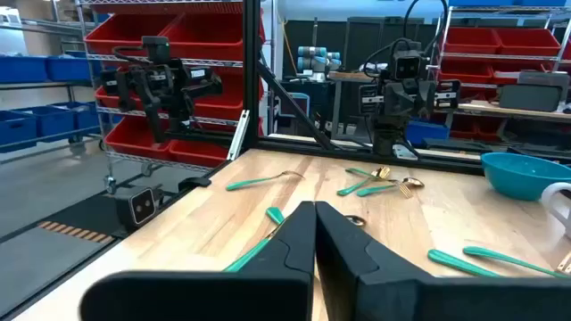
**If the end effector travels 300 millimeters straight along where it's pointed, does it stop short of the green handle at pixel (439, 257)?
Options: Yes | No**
No

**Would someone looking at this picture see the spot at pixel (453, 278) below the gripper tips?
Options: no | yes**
yes

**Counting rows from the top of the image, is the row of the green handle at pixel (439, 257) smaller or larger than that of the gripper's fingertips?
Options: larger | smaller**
larger

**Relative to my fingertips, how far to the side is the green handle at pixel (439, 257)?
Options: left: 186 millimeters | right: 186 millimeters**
right: 186 millimeters

